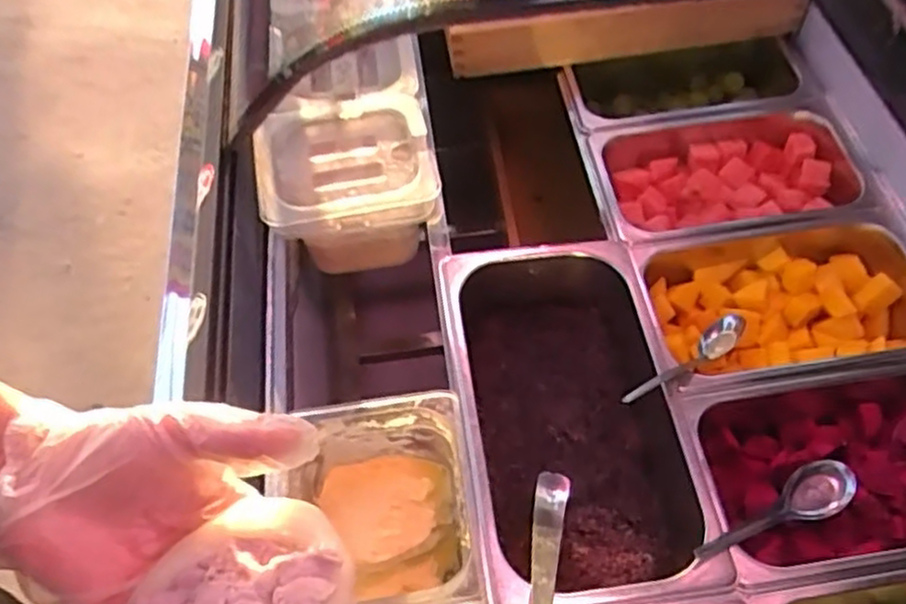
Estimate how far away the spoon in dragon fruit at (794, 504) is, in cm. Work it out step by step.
Opposite edges: (695, 551), (853, 497)
True size across the view ≈ 12.7 cm
Apparent size = √((853 - 695)² + (551 - 497)²) = 167 px
Focal length ≈ 720 px
Distance = focal length · true size / apparent size = 720 · 12.7 / 167 = 54.8 cm
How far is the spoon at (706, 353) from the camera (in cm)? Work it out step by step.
Opposite edges: (628, 404), (740, 314)
True size across the view ≈ 12.3 cm
Apparent size = √((740 - 628)² + (404 - 314)²) = 144 px
Distance = focal length · true size / apparent size = 720 · 12.3 / 144 = 61.5 cm
